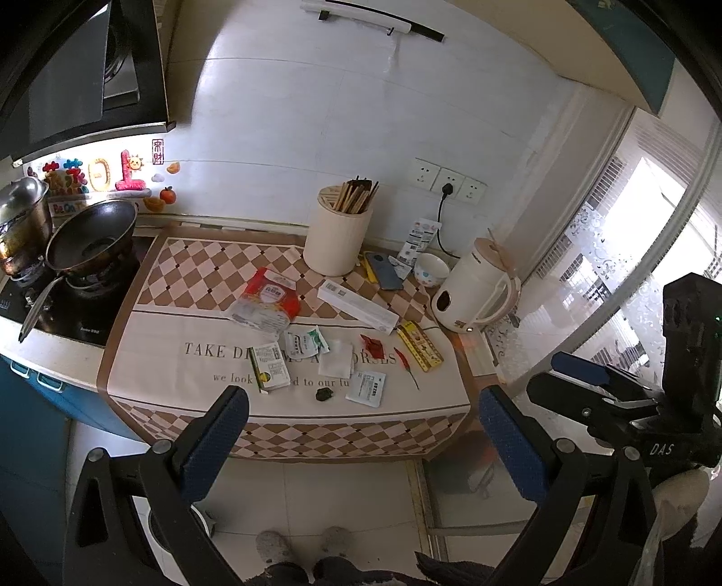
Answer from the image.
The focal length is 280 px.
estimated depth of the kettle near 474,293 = 0.666 m.
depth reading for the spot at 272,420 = 0.468 m.
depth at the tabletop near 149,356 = 0.446 m.
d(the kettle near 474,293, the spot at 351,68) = 0.643 m.
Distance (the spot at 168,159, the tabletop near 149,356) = 0.541 m.
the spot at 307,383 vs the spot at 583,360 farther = The spot at 307,383.
